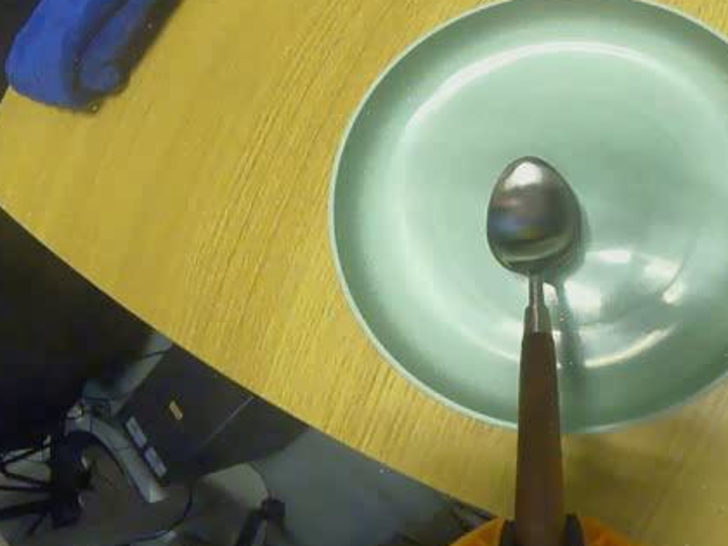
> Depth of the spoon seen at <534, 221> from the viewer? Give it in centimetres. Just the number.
20
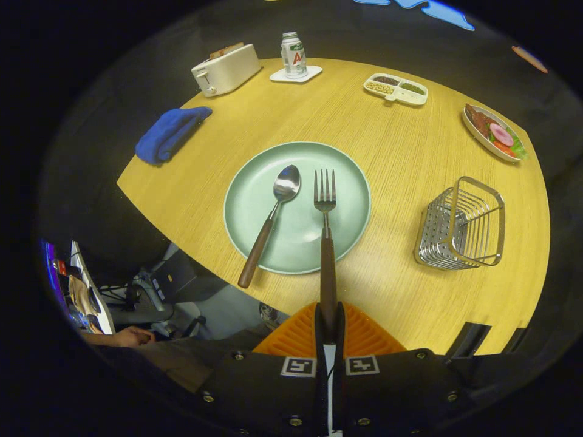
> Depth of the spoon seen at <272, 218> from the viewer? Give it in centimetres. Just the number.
27
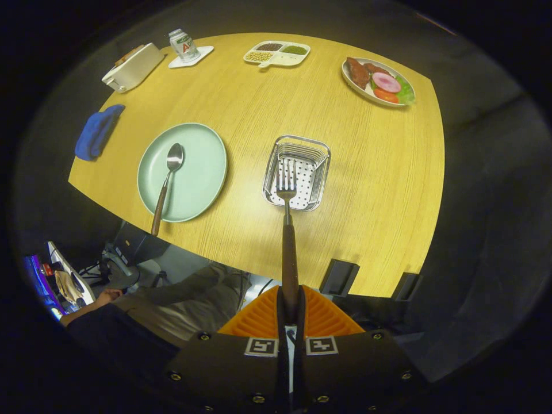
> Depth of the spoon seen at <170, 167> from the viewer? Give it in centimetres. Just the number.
33
